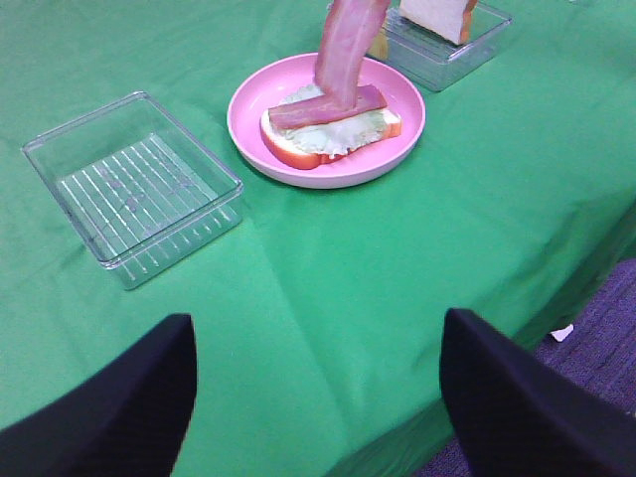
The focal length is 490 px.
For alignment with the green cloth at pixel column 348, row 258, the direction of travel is right.
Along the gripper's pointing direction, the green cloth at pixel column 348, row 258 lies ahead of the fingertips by 291 millimetres.
